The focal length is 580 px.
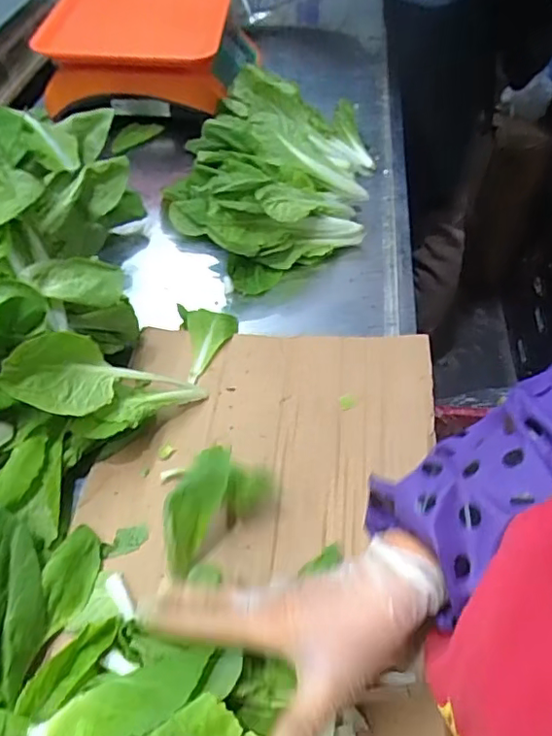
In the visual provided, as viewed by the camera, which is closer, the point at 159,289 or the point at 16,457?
the point at 16,457

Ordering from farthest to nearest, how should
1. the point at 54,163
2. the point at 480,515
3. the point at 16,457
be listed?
the point at 54,163, the point at 16,457, the point at 480,515

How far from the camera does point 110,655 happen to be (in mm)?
364

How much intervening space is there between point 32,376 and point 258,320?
0.238m

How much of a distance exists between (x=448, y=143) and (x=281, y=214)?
0.607m

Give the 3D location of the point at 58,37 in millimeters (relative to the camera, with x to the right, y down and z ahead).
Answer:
(-395, -602, 1049)

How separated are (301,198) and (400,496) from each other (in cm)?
39.9

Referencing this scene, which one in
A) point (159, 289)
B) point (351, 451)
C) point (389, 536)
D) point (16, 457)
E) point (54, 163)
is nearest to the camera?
point (389, 536)

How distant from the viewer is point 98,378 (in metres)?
0.461

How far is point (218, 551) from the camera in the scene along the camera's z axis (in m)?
0.445

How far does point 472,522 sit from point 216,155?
0.536 meters

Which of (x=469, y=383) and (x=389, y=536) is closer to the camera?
(x=389, y=536)

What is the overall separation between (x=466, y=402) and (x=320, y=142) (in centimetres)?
51.8

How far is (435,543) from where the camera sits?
31.7cm

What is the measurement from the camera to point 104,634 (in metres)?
0.371

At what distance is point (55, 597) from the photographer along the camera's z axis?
403 mm

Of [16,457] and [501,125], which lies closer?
[16,457]

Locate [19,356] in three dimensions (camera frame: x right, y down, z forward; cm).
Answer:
(-18.2, -0.8, 41.0)

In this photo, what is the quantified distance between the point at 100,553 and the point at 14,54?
638 mm

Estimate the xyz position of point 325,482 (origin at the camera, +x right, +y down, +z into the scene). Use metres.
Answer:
(0.041, 0.095, 0.482)

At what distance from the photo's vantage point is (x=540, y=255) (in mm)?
1445

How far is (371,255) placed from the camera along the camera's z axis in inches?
26.12

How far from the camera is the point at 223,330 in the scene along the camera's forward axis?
0.561 metres
